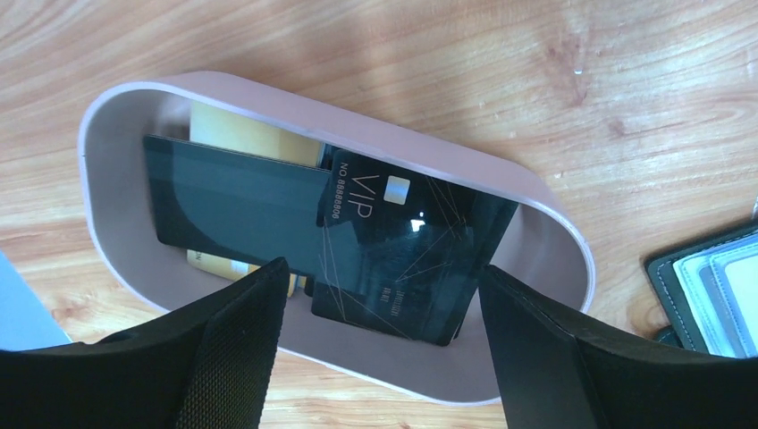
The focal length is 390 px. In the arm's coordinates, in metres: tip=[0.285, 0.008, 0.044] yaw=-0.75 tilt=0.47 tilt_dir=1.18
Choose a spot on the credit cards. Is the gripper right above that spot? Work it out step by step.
Credit cards: pixel (385, 235)
Spot straight below the gripper: (391, 246)
Offset right in the image ≈ -0.002 m
Offset up in the image ≈ 0.005 m
Image right, in the arm's axes = (cos(yaw), sin(yaw)) = (cos(-0.75), sin(-0.75)) = (0.732, -0.682)
Image up, in the arm's axes = (-sin(yaw), cos(yaw)) = (0.682, 0.732)
Move = offset right × image right + offset up × image up = -0.002 × (0.732, -0.682) + 0.005 × (0.682, 0.732) = (0.002, 0.005) m
Goal = tip + move = (0.285, 0.008) + (0.002, 0.005) = (0.287, 0.013) m
Distance to move = √(0.002² + 0.005²) = 0.005 m
Lined up (within 0.02 m)? 0.005 < 0.02, so yes
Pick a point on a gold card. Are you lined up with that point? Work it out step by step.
Gold card: pixel (242, 134)
Spot straight below the gripper: (391, 246)
Offset right in the image ≈ -0.061 m
Offset up in the image ≈ 0.044 m
Image right, in the arm's axes = (cos(yaw), sin(yaw)) = (cos(-0.75), sin(-0.75)) = (0.732, -0.682)
Image up, in the arm's axes = (-sin(yaw), cos(yaw)) = (0.682, 0.732)
Move = offset right × image right + offset up × image up = -0.061 × (0.732, -0.682) + 0.044 × (0.682, 0.732) = (-0.015, 0.074) m
Goal = tip + move = (0.285, 0.008) + (-0.015, 0.074) = (0.270, 0.082) m
Distance to move = √((-0.015)² + 0.074²) = 0.076 m
Lined up (within 0.02 m)? 0.076 ≥ 0.02, so no
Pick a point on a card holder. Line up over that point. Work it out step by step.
Card holder: pixel (714, 287)
Spot straight below the gripper: (391, 246)
Offset right in the image ≈ 0.135 m
Offset up in the image ≈ -0.011 m
Image right, in the arm's axes = (cos(yaw), sin(yaw)) = (cos(-0.75), sin(-0.75)) = (0.732, -0.682)
Image up, in the arm's axes = (-sin(yaw), cos(yaw)) = (0.682, 0.732)
Move = offset right × image right + offset up × image up = 0.135 × (0.732, -0.682) + (-0.011) × (0.682, 0.732) = (0.091, -0.100) m
Goal = tip + move = (0.285, 0.008) + (0.091, -0.100) = (0.376, -0.092) m
Distance to move = √(0.091² + (-0.100)²) = 0.135 m
Lined up already (within 0.02 m)? 0.135 ≥ 0.02, so no
